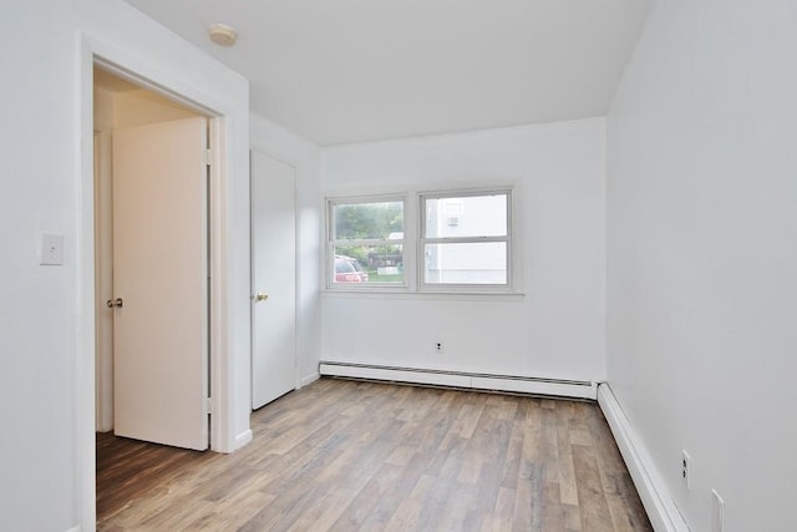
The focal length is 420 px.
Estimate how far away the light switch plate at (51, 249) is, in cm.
168.2
